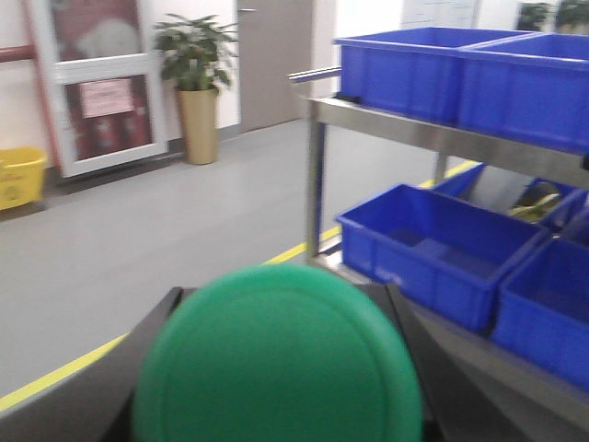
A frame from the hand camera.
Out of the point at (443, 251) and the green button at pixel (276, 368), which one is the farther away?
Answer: the point at (443, 251)
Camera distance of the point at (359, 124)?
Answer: 3.7 ft
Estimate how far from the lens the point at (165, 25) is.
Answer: 9.9 ft
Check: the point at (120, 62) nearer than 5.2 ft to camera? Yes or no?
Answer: no
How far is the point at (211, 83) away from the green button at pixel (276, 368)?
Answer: 10.6 ft
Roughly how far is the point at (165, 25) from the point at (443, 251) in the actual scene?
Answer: 7.9 ft
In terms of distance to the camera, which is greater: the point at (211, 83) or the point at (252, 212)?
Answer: the point at (211, 83)
